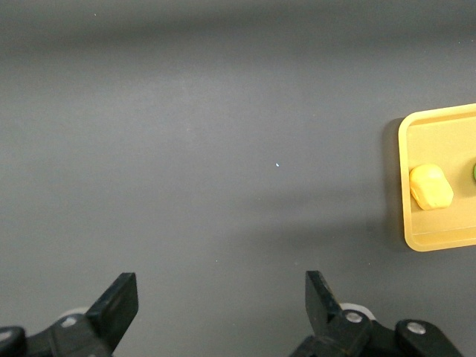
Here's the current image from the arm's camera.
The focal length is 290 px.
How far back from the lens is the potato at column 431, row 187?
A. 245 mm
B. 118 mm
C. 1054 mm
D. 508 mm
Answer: D.
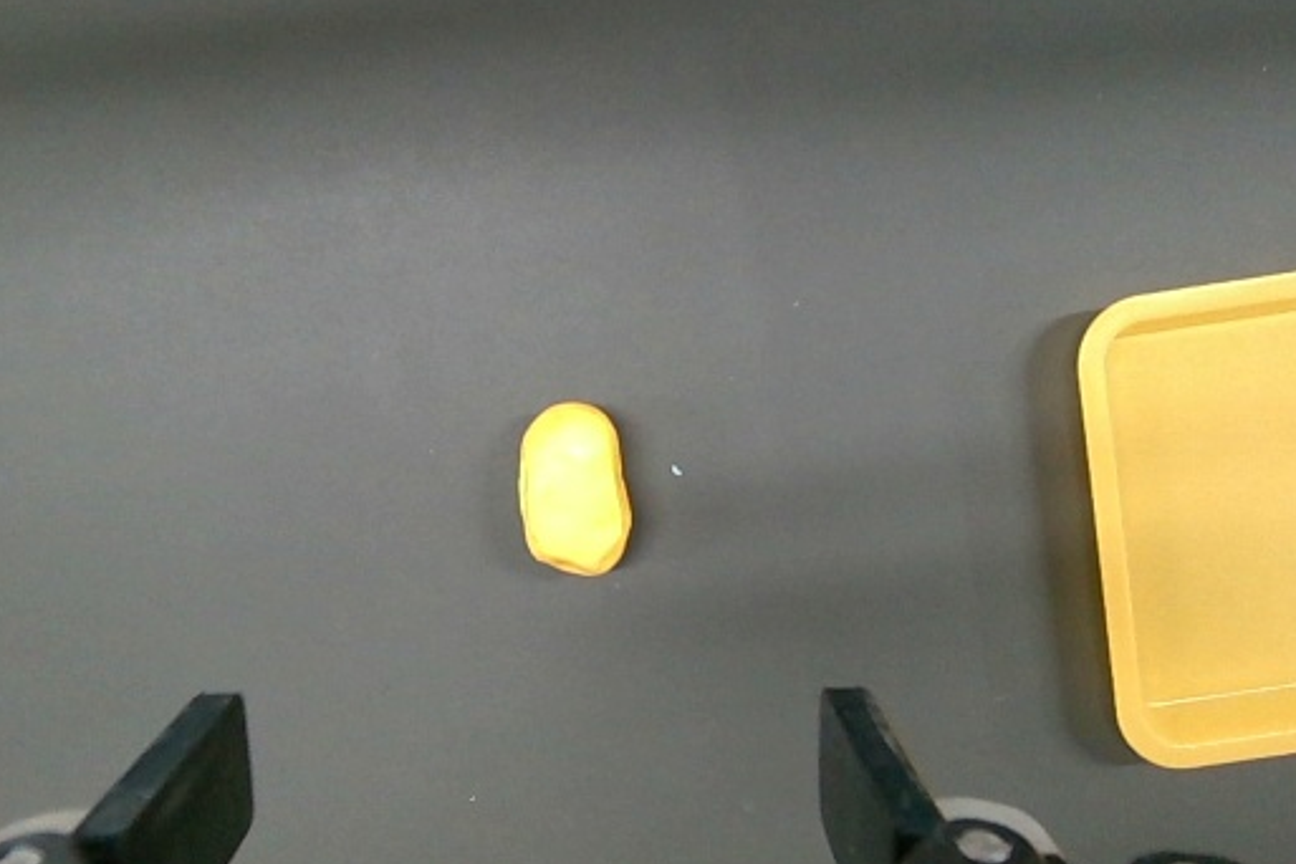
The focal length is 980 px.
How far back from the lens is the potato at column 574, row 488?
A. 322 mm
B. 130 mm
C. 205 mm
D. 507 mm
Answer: D.
